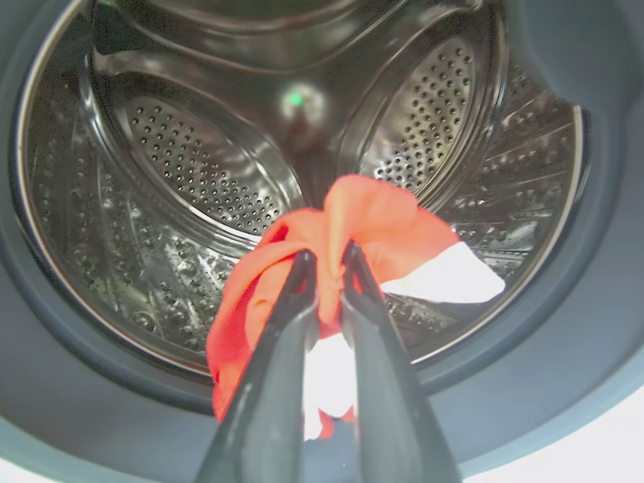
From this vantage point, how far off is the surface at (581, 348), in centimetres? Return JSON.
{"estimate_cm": 18.7}

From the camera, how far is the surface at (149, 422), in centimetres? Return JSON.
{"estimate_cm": 21.7}

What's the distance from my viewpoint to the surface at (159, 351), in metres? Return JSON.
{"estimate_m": 0.256}

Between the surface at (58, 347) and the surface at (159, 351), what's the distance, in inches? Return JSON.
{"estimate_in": 3.3}

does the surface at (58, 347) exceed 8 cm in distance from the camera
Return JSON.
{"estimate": true}

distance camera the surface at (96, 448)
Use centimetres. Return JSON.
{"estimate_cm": 18.3}

